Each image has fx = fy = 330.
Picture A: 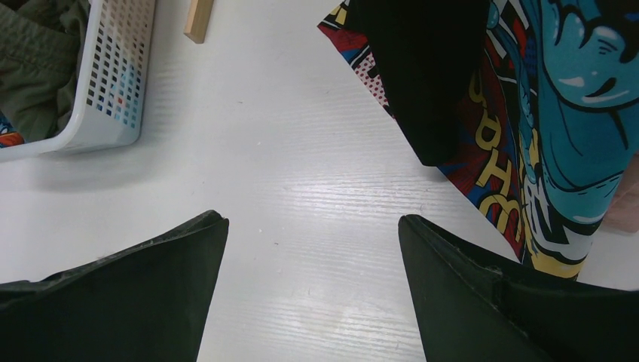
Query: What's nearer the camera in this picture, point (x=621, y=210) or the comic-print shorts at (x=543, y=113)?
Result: comic-print shorts at (x=543, y=113)
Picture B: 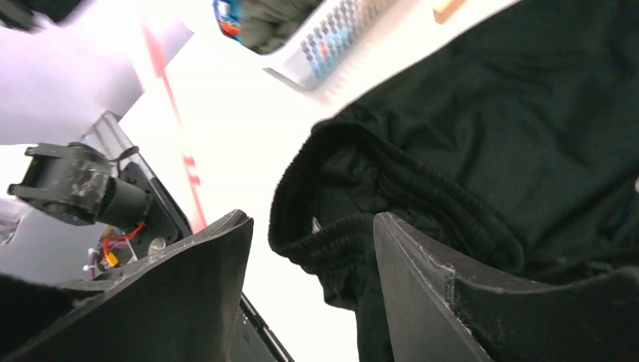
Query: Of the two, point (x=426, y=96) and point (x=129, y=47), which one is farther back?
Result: point (x=129, y=47)
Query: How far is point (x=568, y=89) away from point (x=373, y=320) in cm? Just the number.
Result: 27.2
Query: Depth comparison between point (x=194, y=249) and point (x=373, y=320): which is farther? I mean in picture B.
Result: point (x=373, y=320)
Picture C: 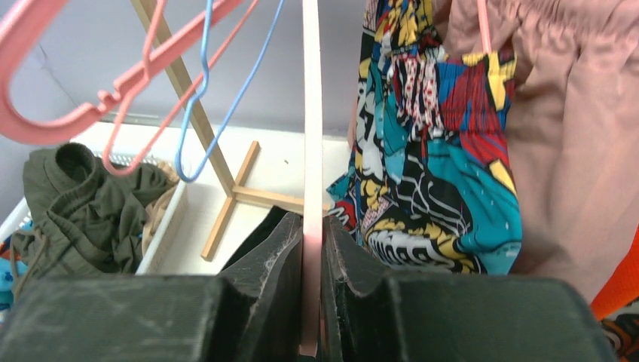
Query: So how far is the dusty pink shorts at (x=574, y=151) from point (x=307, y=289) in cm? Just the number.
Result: 13.2
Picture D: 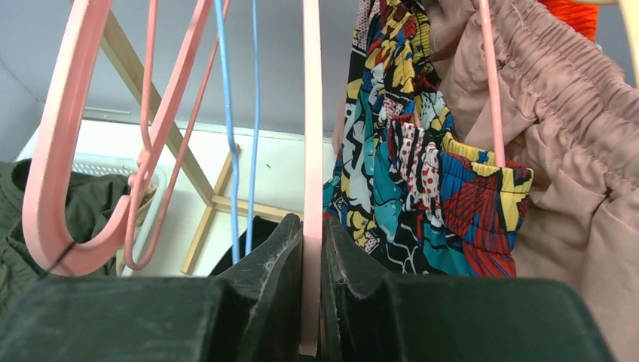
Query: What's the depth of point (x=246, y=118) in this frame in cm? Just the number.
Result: 70.6
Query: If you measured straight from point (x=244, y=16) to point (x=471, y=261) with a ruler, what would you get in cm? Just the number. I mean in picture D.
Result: 47.2
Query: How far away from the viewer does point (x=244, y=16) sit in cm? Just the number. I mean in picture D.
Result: 48.8
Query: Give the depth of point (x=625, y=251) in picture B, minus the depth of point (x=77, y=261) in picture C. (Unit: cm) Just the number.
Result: -21.1
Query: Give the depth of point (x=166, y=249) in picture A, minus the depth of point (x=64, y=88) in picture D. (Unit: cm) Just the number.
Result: -3.9
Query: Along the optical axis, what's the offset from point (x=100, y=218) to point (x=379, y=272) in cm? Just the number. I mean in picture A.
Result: -13.8
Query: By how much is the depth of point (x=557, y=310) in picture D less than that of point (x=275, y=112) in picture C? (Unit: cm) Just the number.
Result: 69.7
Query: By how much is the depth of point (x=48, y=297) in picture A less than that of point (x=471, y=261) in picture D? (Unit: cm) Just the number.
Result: 11.2
